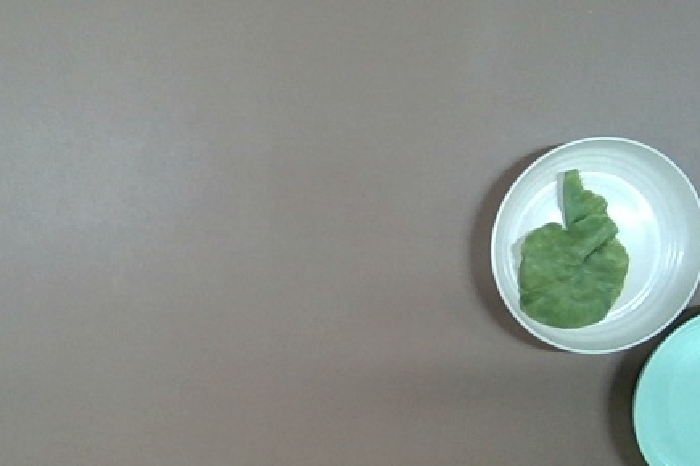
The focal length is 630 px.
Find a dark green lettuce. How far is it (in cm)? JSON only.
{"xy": [572, 272], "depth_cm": 57.3}
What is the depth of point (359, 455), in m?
0.610
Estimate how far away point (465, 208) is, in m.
0.586
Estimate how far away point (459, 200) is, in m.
0.585
